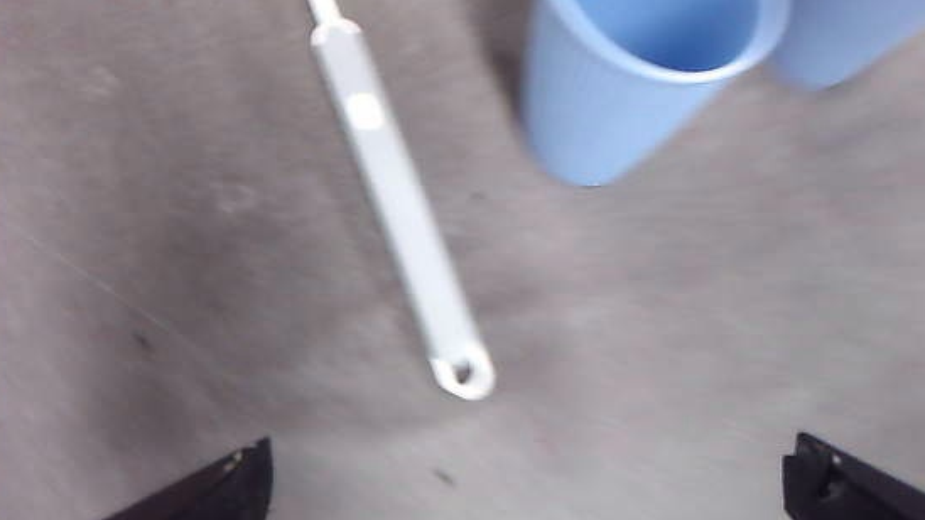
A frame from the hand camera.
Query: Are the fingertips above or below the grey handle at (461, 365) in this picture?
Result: below
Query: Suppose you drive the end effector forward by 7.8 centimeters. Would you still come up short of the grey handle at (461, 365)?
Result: yes
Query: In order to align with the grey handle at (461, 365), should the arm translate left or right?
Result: left
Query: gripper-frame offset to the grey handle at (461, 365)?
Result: 2.9 centimeters to the left / 5.8 centimeters down / 16.7 centimeters forward
